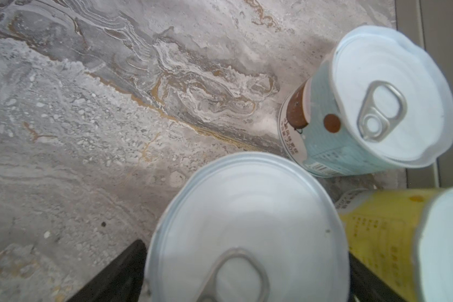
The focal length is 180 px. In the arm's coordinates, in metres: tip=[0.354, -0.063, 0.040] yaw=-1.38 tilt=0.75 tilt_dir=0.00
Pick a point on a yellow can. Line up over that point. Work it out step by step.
Yellow can: pixel (423, 235)
Where the gripper would land: (231, 250)
Gap right in the picture ≈ 0.082 m
Gap up in the picture ≈ 0.009 m
Picture right, in the arm's axes = (cos(yaw), sin(yaw)) = (cos(-1.38), sin(-1.38)) = (0.190, -0.982)
Picture up, in the arm's axes = (-sin(yaw), cos(yaw)) = (0.982, 0.190)
Move = gap right · picture right + gap up · picture up = 0.082 · (0.190, -0.982) + 0.009 · (0.982, 0.190) = (0.024, -0.079) m
Target = tip + move = (0.354, -0.063) + (0.024, -0.079) = (0.378, -0.142) m
Length of the move = √(0.024² + (-0.079)²) = 0.083 m
Lined up before the move (within 0.02 m)? 0.083 ≥ 0.02, so no
